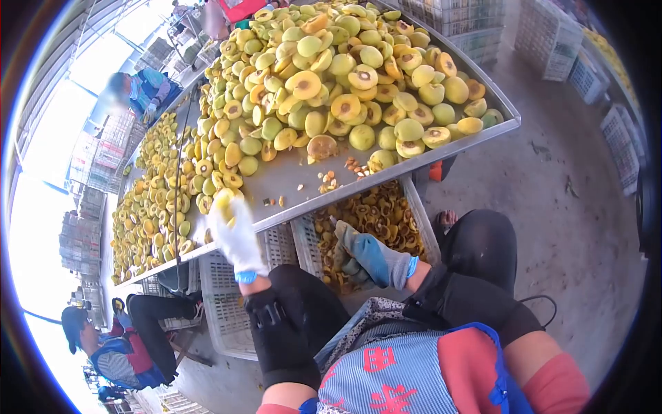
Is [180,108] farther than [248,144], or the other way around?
[180,108]

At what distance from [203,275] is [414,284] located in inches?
30.89

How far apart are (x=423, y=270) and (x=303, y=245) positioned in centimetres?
38.6

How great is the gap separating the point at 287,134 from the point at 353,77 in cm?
20.6

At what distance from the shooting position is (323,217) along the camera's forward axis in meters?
0.738

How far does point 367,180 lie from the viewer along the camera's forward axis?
379mm

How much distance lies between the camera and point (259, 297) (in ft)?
1.008

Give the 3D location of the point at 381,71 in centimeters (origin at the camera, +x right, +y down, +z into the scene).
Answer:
(12.2, -31.5, 42.3)

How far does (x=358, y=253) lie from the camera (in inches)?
12.34

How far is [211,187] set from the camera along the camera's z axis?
1.906ft

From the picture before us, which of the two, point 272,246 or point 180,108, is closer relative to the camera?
point 272,246

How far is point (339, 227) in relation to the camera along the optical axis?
0.338 m

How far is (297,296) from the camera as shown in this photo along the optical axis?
13.19 inches

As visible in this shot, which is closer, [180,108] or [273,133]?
[273,133]

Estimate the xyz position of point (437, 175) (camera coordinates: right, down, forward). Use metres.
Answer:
(0.396, -0.105, 0.708)

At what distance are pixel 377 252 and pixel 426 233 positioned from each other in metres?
0.245

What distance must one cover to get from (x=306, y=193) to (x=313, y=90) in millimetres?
231

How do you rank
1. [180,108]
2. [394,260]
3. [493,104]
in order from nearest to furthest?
[394,260]
[493,104]
[180,108]

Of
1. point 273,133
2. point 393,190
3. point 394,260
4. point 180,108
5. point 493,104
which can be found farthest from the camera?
point 180,108

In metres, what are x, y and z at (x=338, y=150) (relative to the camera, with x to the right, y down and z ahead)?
(0.019, -0.123, 0.485)

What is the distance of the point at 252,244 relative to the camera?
1.059 ft

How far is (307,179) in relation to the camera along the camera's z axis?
49.3cm

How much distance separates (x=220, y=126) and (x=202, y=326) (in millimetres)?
1173
